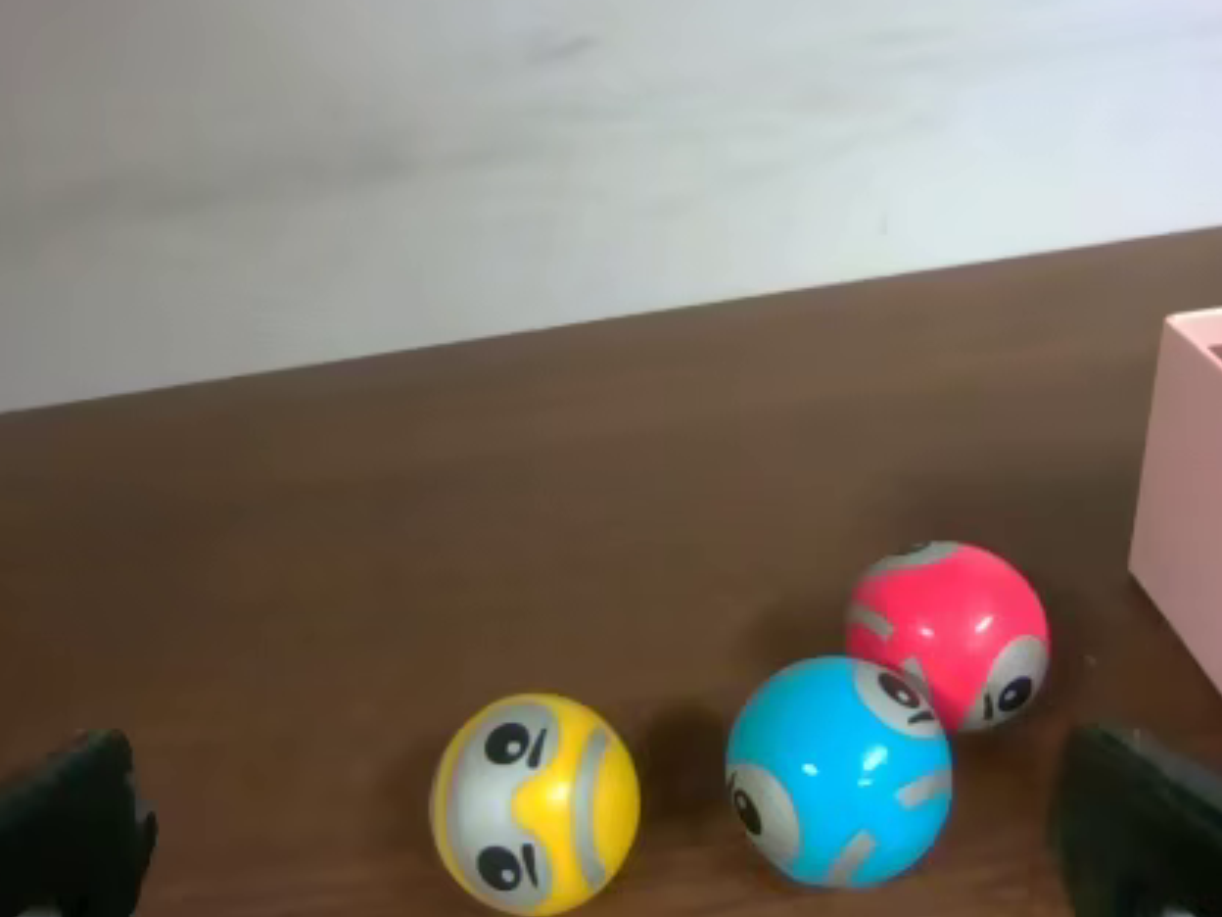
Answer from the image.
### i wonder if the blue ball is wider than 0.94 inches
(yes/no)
Yes.

